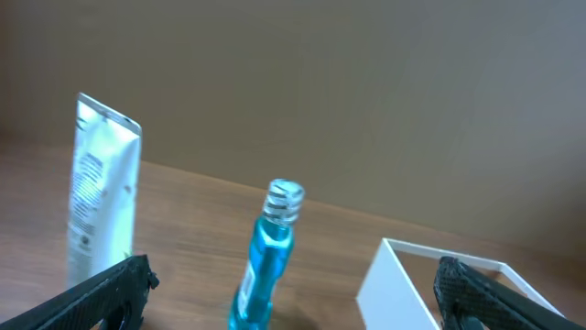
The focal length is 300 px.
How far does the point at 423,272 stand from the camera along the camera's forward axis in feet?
1.307

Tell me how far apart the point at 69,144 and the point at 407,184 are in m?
0.719

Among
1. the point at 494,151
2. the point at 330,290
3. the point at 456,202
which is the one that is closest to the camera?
the point at 330,290

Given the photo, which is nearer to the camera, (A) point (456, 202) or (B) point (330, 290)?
(B) point (330, 290)

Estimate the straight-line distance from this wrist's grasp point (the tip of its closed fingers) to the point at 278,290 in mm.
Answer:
322

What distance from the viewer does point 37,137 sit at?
59.0 cm

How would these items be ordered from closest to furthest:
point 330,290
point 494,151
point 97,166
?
point 97,166 → point 330,290 → point 494,151

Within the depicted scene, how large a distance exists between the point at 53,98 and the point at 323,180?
21.94 inches

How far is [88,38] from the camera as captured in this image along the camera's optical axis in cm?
52.8

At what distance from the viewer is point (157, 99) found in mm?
573

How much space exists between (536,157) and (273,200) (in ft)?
2.214

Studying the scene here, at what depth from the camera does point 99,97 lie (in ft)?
1.864

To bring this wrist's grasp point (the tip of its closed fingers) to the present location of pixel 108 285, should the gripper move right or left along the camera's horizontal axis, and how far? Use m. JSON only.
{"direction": "left", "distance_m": 0.046}

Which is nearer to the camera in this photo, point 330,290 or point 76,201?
point 76,201

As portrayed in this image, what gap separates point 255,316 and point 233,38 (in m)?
0.459

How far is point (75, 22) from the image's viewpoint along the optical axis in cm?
51.9

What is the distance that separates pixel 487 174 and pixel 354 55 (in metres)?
0.404

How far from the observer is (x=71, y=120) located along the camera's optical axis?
582 mm

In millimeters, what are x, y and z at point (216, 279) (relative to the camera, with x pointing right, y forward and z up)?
(-98, 377, -144)

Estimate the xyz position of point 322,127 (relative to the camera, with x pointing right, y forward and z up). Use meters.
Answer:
(0.060, 0.605, 0.077)

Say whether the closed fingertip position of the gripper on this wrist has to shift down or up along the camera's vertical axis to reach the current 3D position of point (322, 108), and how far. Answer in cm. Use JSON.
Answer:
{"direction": "up", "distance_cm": 14.7}

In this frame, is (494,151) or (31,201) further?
(494,151)

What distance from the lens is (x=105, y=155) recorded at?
216mm

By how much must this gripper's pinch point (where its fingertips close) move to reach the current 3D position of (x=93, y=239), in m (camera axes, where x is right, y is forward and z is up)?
(-0.154, 0.133, -0.024)

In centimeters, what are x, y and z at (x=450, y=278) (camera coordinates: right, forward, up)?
(4.6, 8.6, -3.3)

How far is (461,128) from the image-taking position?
616 millimetres

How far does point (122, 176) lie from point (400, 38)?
20.55 inches
